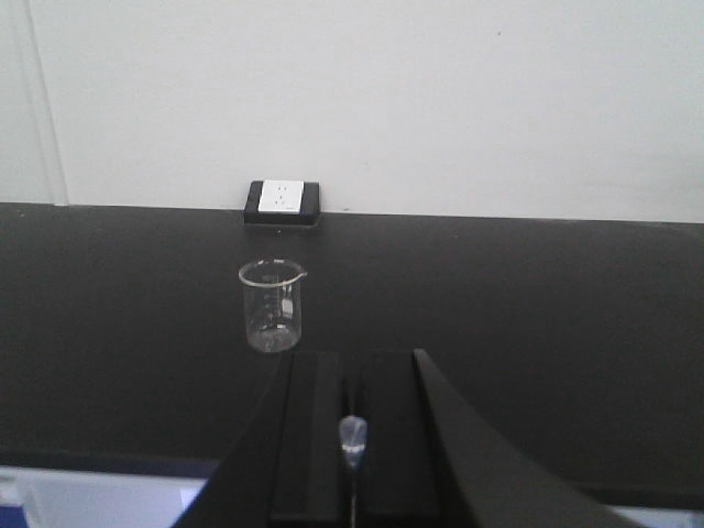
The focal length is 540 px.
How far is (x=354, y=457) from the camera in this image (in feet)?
0.288

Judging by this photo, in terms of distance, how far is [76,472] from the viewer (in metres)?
0.514

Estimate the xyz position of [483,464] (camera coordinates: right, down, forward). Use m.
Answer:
(0.019, 0.032, 0.079)

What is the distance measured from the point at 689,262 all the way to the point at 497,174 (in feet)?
1.225

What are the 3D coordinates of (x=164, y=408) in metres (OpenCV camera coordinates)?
(-0.194, 0.167, 0.561)

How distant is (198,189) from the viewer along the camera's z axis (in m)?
1.173

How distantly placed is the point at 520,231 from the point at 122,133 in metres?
0.836

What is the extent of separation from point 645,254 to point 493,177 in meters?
0.316

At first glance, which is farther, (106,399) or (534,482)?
(106,399)

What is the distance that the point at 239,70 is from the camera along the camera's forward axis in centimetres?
106.9

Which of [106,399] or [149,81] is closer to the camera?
[106,399]

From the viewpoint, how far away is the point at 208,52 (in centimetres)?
105.9

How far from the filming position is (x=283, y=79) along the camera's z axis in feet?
3.507

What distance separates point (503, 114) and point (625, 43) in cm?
24.3

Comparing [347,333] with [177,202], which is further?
[177,202]

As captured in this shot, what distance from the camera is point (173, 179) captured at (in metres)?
1.169

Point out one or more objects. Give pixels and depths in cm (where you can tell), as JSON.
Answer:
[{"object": "transparent chemical", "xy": [352, 441]}, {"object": "empty glass beaker", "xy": [272, 305]}, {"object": "black bench", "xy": [528, 319], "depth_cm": 73.4}]

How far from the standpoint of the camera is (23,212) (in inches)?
45.60
